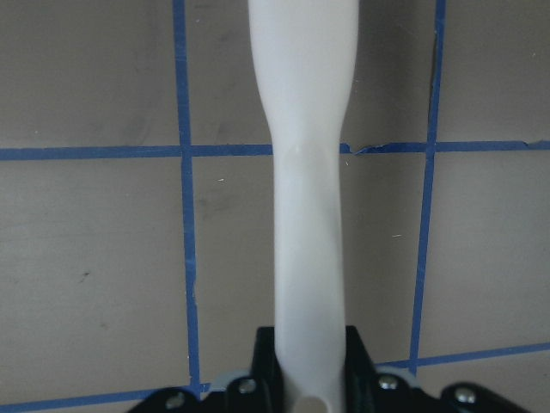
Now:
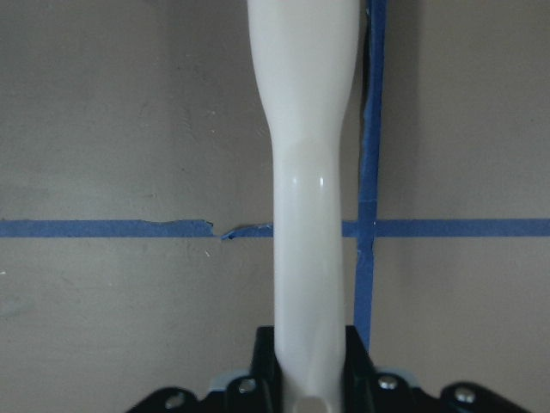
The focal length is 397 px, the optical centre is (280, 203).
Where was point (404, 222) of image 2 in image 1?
[449, 143]
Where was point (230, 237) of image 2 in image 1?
[362, 153]
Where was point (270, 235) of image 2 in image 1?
[381, 151]
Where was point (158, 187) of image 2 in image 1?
hidden
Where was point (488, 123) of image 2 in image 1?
[488, 90]
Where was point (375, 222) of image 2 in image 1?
[436, 143]
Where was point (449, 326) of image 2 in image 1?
[470, 203]
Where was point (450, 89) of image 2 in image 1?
[471, 72]
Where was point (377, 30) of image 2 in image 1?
[439, 41]
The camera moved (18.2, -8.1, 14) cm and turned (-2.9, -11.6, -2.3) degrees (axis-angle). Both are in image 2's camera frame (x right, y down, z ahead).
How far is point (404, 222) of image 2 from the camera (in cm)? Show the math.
In image 1: (449, 143)
Lens distortion: small
With the camera's turn undone = (449, 143) rotated by (2.9, 11.6, 2.3) degrees = (560, 123)
Parallax in x = 560 - 404 = 156 px
Pixels from centre = 560 - 280 = 280 px
Depth = (focal length * move right - pixels from centre * move ahead) / parallax = (397 * 18.2 - 280 * 14) / 156 = (7225.4 - 3920) / 156 = 3305.4 / 156 = 21.2 cm
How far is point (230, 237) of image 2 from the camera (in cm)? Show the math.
In image 1: (362, 153)
Lens distortion: small
With the camera's turn undone = (362, 153) rotated by (2.9, 11.6, 2.3) degrees = (454, 134)
Parallax in x = 454 - 230 = 224 px
Pixels from centre = 454 - 280 = 174 px
Depth = (focal length * move right - pixels from centre * move ahead) / parallax = (397 * 18.2 - 174 * 14) / 224 = (7225.4 - 2436) / 224 = 4789.4 / 224 = 21.4 cm
